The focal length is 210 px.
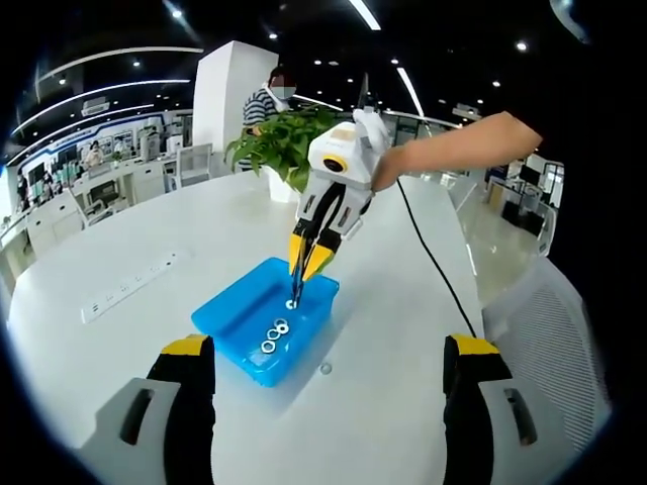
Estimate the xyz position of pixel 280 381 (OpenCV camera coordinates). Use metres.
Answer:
(-0.054, 0.157, 0.202)

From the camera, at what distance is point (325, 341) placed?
26.2 centimetres

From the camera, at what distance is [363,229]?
1.895ft

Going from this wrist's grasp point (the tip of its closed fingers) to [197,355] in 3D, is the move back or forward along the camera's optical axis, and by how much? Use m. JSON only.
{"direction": "back", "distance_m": 0.044}

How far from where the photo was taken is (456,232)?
0.64 m

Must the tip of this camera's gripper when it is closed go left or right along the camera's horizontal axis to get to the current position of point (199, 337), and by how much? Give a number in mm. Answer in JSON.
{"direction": "left", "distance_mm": 71}

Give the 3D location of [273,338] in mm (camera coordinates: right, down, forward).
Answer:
(-70, 123, 250)

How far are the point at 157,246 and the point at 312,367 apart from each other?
460 millimetres

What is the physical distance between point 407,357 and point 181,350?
0.27 metres

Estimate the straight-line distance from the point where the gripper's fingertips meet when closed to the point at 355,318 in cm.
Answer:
19.7

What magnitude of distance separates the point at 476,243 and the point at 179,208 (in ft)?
10.39

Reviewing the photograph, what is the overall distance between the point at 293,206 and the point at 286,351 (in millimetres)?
557

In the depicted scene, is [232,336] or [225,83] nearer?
[232,336]

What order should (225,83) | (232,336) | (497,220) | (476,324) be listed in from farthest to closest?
(497,220)
(225,83)
(476,324)
(232,336)

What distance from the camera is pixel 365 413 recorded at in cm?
17.3

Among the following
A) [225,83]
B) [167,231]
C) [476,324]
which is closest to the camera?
[476,324]

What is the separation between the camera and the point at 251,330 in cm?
25.8

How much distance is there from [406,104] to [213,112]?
4.76 m

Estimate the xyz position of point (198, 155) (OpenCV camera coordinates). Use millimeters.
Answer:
(-1476, -1010, 1971)

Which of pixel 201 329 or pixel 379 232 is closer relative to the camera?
pixel 201 329

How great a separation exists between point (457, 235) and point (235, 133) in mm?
3096

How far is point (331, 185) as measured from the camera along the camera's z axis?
261 millimetres

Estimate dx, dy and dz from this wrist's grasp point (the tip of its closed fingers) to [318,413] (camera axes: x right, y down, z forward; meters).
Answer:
(-0.013, 0.120, 0.056)

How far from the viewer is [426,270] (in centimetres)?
42.9

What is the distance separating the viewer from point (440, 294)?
0.36 metres

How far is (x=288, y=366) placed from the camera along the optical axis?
21.2 cm

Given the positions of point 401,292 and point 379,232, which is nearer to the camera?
point 401,292
